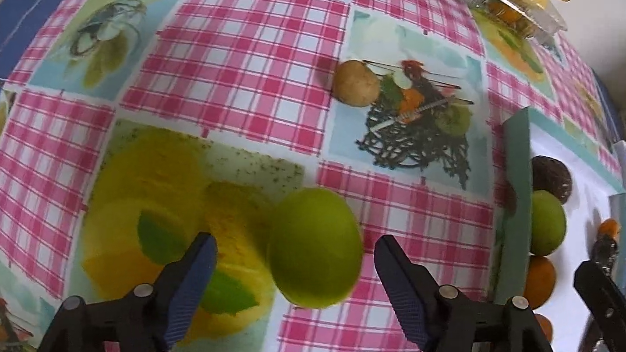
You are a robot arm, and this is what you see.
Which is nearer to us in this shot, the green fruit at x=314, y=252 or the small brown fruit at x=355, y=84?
The green fruit.
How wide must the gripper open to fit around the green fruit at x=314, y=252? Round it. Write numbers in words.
Three centimetres.
